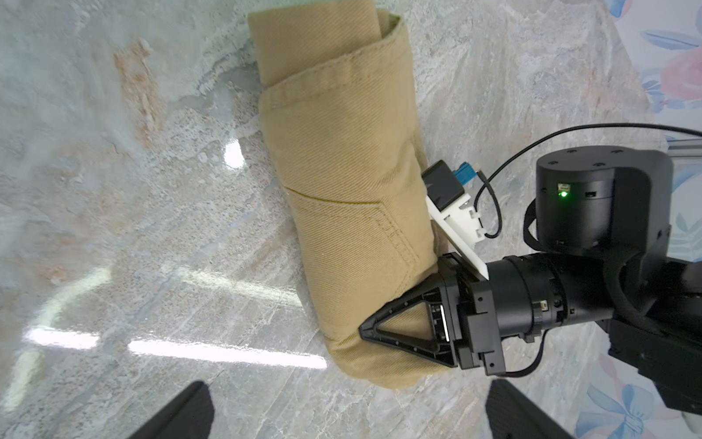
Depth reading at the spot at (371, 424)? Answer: about 31.8 centimeters
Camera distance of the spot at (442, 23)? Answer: about 28.9 centimeters
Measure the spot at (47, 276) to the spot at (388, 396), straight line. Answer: about 30.9 centimeters
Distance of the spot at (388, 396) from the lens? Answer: about 32.5 centimeters
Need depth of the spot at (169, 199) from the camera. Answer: about 19.6 centimeters
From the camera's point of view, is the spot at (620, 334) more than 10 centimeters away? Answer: yep
